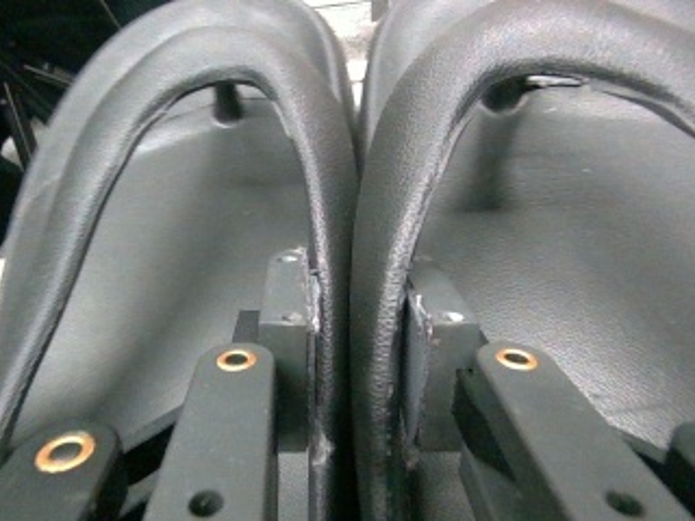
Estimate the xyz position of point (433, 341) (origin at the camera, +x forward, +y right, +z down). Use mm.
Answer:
(79, 14, 13)

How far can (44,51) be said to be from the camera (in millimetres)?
1155

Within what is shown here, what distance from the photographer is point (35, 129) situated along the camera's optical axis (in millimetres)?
1306

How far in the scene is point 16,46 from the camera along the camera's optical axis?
1.133 meters

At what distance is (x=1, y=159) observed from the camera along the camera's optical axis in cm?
113.7

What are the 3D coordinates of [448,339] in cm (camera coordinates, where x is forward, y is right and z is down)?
(7.9, 1.6, 1.3)

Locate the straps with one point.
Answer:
(355, 218)

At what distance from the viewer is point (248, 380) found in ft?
0.221

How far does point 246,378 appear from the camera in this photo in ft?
0.223

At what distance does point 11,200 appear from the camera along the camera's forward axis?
1173mm

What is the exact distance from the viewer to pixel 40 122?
130.9 cm
